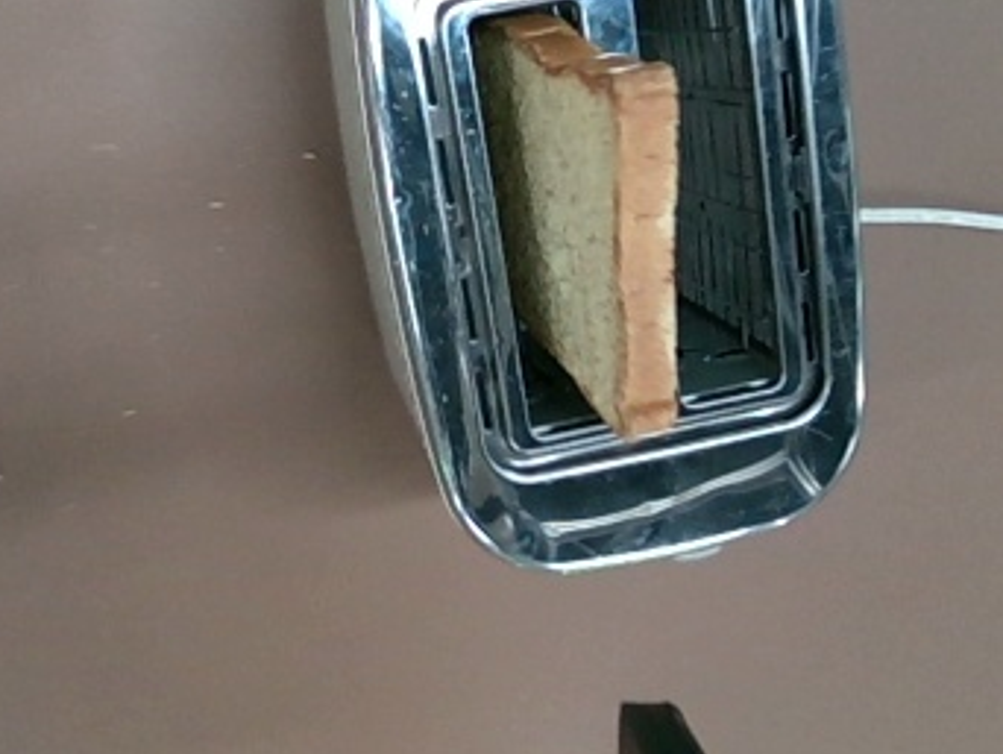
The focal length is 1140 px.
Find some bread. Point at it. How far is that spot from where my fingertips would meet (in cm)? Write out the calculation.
Where the fingertips would meet: at (287, 726), depth ≈ 16.4 cm
Bread: at (579, 118), depth ≈ 32.3 cm
Ahead = object depth - fingertip depth = 32.3 - 16.4 = 15.9 cm
Right of the fingertips ≈ 7.3 cm
Down from the fingertips ≈ -11.5 cm
Distance = √(ahead² + right² + down²) = √(15.9² + 7.3² + (-11.5)²) = 20.9 cm
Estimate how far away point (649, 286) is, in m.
0.33
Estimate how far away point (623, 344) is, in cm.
33.4
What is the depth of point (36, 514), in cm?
55.7
